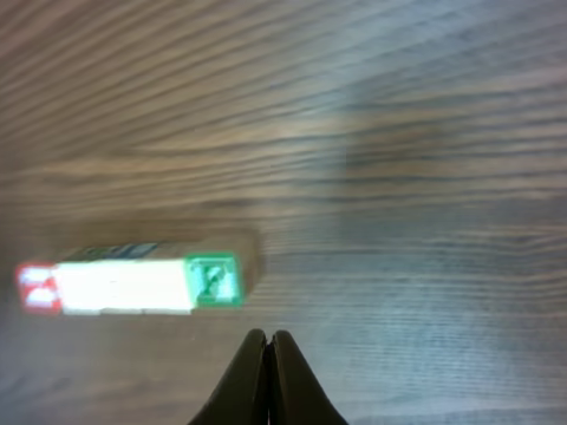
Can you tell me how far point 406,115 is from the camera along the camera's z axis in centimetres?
17.8

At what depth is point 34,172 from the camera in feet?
0.806

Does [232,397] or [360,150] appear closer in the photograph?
[232,397]

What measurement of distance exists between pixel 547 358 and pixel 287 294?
0.132 meters

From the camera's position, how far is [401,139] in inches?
7.16

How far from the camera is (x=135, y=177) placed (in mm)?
226

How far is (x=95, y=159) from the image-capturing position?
0.754 feet

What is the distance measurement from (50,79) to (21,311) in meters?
0.181

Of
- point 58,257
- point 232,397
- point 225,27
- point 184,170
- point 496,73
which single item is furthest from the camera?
point 58,257

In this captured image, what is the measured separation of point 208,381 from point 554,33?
263 millimetres

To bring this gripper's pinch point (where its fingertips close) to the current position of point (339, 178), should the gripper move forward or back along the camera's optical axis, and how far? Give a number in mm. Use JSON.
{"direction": "forward", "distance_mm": 100}

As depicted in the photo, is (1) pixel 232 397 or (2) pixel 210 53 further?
(2) pixel 210 53

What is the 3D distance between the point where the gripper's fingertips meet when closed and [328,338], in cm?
13.6

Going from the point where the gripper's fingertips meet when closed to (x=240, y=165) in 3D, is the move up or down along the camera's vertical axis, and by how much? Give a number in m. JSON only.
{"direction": "up", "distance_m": 0.060}

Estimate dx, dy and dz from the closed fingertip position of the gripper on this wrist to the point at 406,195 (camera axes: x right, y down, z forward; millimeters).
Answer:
(64, -43, 93)

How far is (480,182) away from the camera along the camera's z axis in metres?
0.178

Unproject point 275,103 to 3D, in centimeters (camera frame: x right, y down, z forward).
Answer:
(-0.4, -5.5, 19.2)

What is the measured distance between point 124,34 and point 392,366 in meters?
0.235

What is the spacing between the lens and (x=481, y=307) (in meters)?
0.194

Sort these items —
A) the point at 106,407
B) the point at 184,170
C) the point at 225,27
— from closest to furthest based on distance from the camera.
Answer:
the point at 225,27, the point at 184,170, the point at 106,407

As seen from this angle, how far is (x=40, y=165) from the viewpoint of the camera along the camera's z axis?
0.243m

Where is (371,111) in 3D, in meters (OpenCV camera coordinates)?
(0.041, -0.048, 0.182)

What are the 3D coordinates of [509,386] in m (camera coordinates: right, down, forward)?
(0.116, 0.090, 0.201)

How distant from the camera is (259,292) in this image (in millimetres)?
225

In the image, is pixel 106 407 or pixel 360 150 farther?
pixel 106 407

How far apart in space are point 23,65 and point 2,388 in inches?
10.91

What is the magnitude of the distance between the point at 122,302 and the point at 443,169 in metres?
0.185
